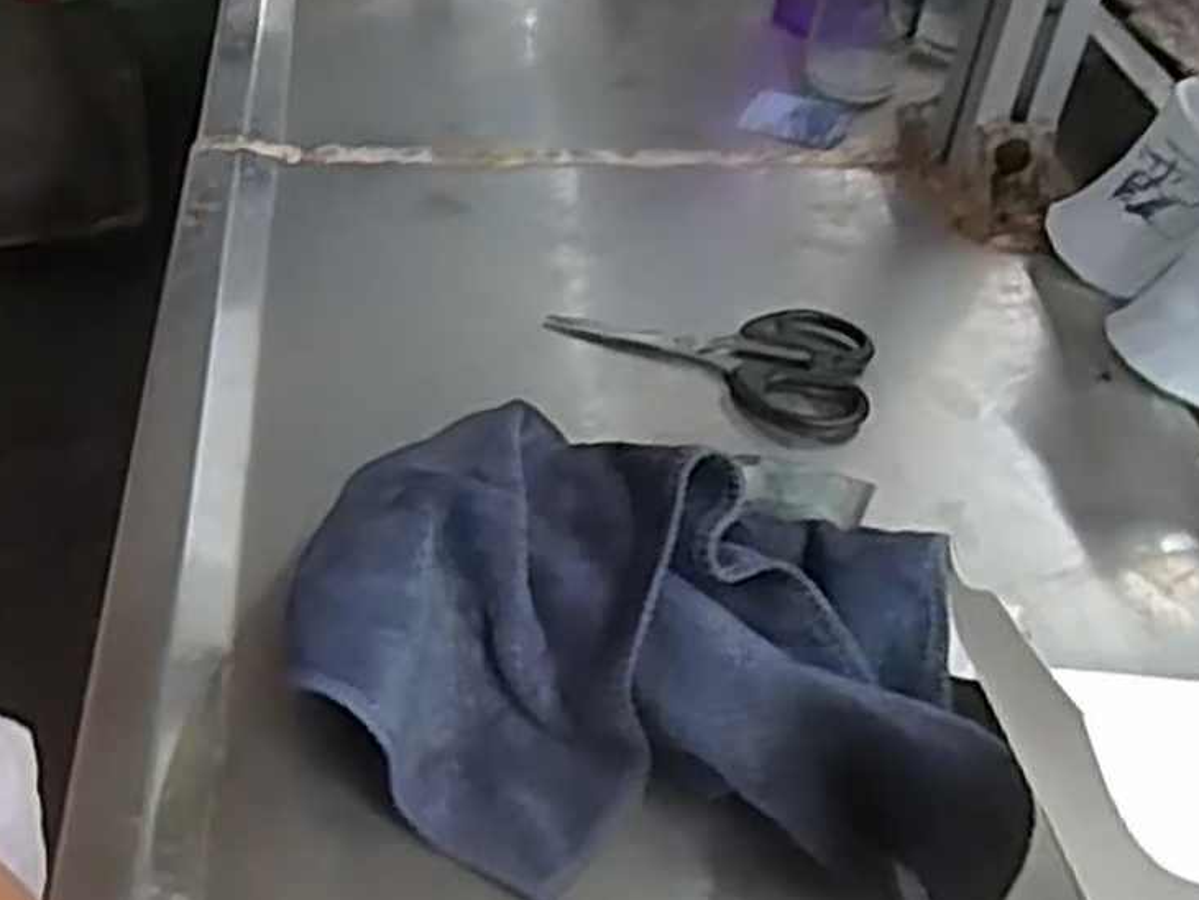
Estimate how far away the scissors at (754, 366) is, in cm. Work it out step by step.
Edges: (551, 332), (866, 334)
True size across the line of sight ≈ 13.6 cm
Size in pixels = √((866 - 551)² + (334 - 332)²) = 315 px
Focal length ≈ 1300 px
Distance from the camera = focal length × true size / size in pixels = 1300 × 13.6 / 315 = 56.1 cm
